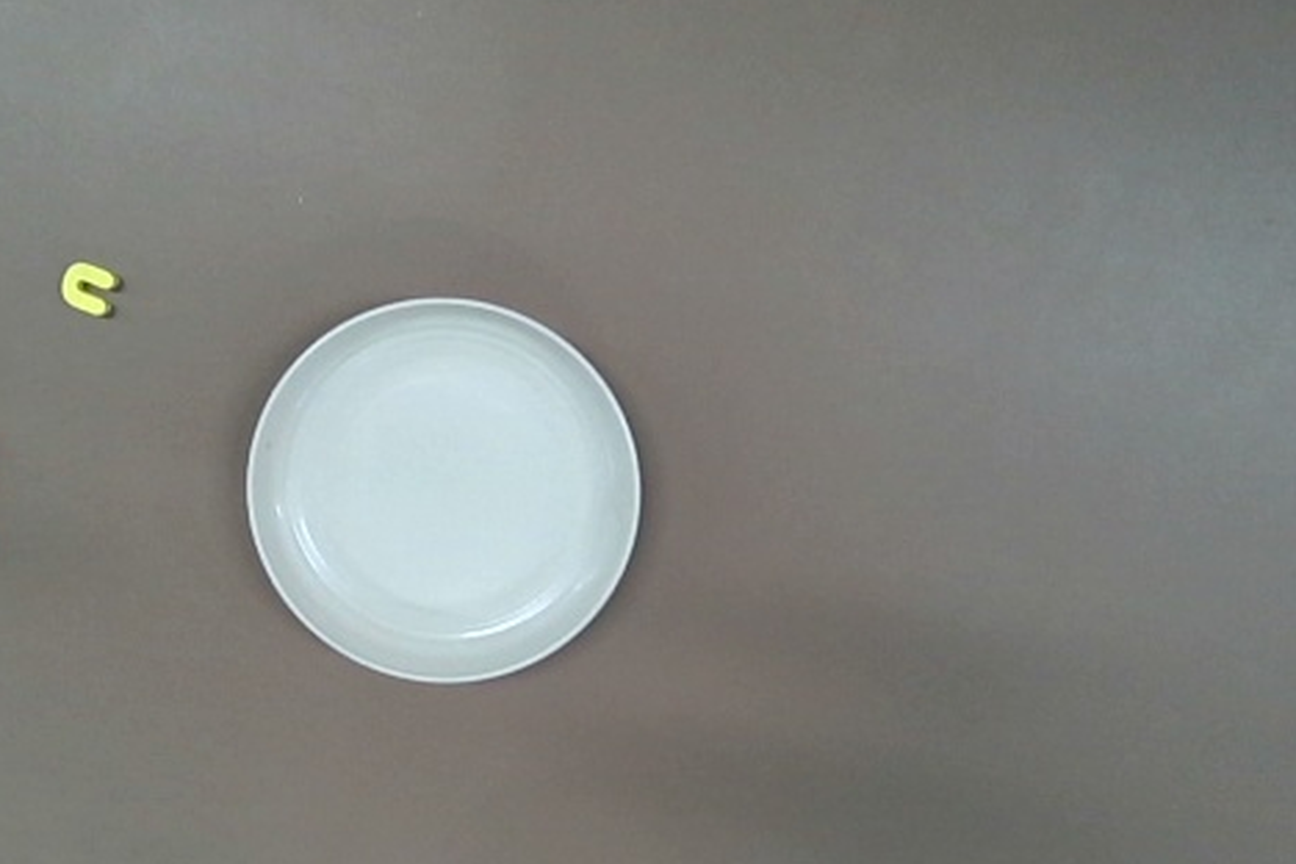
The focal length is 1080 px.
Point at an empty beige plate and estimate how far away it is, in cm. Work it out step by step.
Pixel: (444, 488)
Endpoints: (247, 491), (641, 491)
Size in the image = 641 − 247 = 394 px
True size ≈ 20.0 cm
Depth = focal length × true size / size in the image = 1080 × 20.0 / 394 = 54.8 cm
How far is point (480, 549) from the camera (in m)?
0.568
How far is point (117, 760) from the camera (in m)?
0.609
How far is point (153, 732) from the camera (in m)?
0.604
